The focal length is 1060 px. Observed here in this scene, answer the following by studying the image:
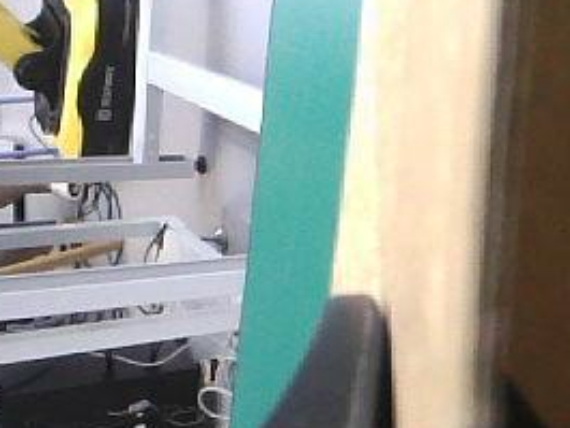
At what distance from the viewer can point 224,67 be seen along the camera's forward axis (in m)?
2.091

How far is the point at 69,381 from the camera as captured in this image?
232.3 cm

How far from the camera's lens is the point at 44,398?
2.299 m

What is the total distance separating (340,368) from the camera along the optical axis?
0.099 metres

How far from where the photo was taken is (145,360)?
7.722 ft

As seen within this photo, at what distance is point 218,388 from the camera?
2.288 meters

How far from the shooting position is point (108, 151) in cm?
229.8

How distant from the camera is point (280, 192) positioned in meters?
0.497
